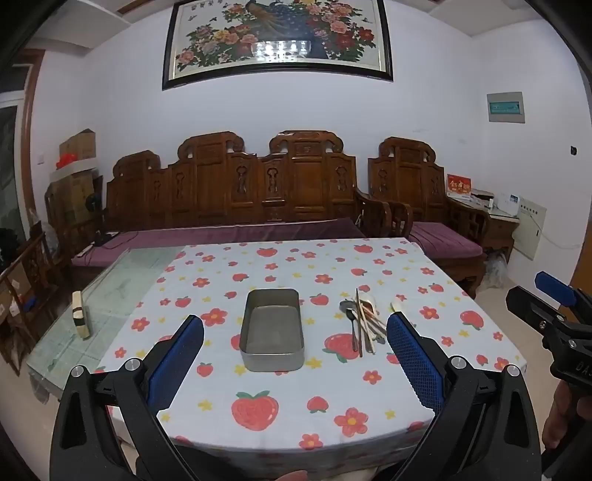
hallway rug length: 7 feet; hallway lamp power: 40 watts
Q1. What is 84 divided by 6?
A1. 14

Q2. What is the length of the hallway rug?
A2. 7 feet

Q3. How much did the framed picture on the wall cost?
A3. The photo can't tell us its price.

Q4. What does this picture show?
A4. A room seen past black and blue gripper fingers, with a covered table holding a tray and some utensils, and carved wooden seating against the wall behind it.

Q5. How far from the camera would you say the carved wooden sofa at (258, 192) is?
A5. The camera is separated from the carved wooden sofa at (258, 192) by 1.53 meters.

Q6. how far past the strawberry-print tablecloth at (258, 388) is the empty grey metal tin at (272, 331), depth-wise
A6. The range offset of the empty grey metal tin at (272, 331) beyond the strawberry-print tablecloth at (258, 388) is 0.13 meters.

